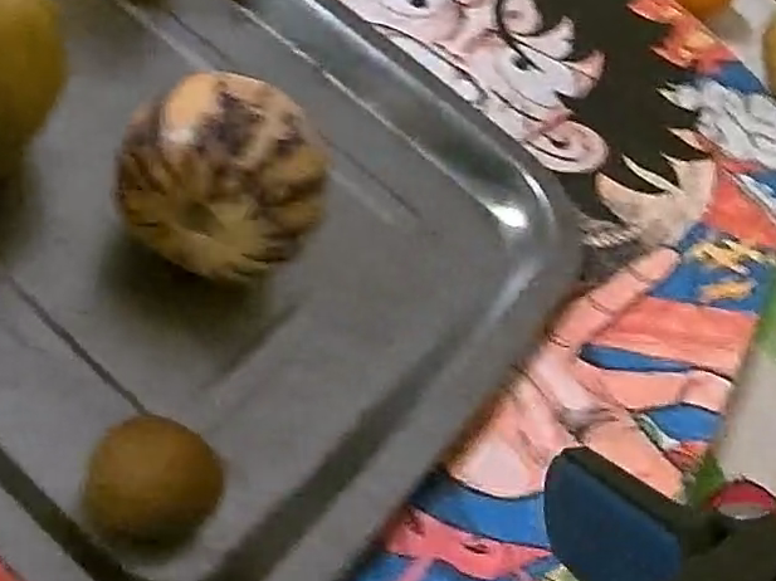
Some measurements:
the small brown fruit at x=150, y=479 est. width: 2.9 centimetres
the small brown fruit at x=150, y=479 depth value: 19.4 centimetres
